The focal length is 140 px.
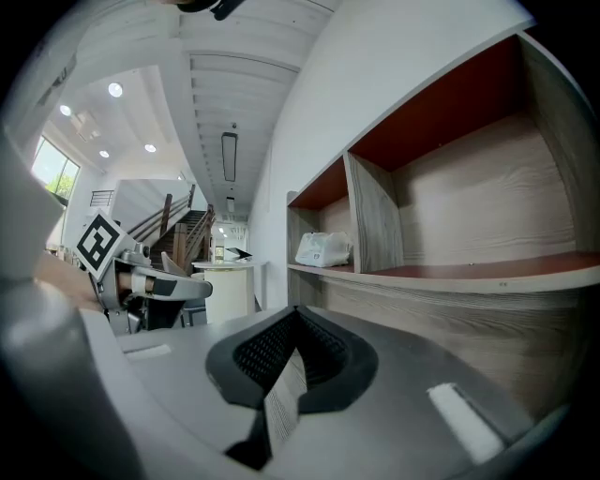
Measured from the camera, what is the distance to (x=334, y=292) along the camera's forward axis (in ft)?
1.41

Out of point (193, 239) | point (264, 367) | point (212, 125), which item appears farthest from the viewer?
point (193, 239)

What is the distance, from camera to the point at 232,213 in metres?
4.33

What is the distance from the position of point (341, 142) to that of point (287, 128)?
930 millimetres

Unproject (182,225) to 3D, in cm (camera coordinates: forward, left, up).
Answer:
(181.5, 182.3, 19.8)

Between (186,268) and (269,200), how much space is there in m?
1.93

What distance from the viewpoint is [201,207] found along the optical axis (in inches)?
193.01

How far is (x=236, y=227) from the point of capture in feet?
14.36

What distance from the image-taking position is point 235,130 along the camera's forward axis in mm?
1668

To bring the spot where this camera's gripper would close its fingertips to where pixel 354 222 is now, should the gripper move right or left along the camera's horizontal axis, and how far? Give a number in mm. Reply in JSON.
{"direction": "right", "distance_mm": 86}

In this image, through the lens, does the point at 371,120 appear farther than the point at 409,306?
Yes

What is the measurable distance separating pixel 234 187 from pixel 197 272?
220.7 centimetres

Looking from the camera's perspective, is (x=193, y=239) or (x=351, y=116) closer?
(x=351, y=116)

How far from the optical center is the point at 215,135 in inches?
66.20

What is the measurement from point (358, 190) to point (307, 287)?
0.38 metres

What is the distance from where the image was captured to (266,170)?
185.5 centimetres

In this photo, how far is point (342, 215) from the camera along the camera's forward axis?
42.0cm

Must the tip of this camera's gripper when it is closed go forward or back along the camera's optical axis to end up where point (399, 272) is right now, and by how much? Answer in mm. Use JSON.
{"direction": "forward", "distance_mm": 57}

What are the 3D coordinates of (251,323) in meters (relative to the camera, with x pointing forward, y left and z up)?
(0.073, 0.029, -0.050)

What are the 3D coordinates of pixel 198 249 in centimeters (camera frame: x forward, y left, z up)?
(293.3, 242.1, -27.4)

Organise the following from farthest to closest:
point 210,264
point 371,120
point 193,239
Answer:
point 193,239
point 210,264
point 371,120

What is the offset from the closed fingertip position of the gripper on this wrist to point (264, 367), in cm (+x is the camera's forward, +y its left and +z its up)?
(-4.4, 1.3, -2.0)

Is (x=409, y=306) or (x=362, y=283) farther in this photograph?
(x=362, y=283)

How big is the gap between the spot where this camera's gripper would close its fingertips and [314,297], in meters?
0.42

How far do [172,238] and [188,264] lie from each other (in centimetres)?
173.5

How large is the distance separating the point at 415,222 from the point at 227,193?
4167mm

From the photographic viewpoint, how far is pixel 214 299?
0.81m
